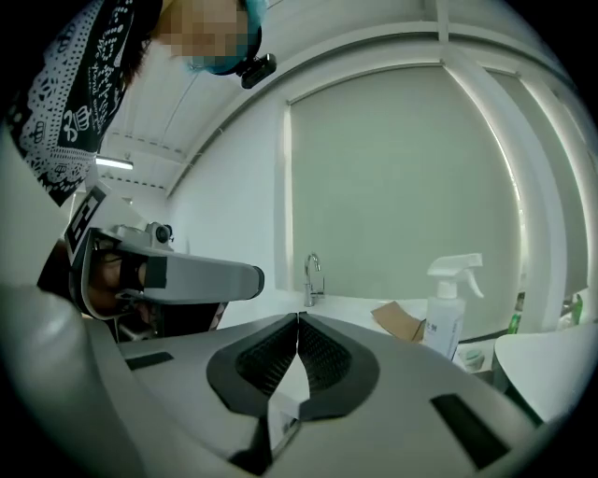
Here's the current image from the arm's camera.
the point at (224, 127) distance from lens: 147 cm
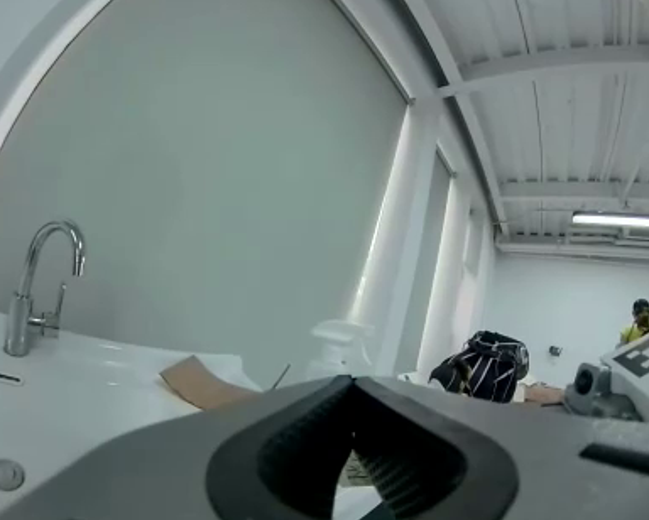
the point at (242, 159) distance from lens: 86 cm
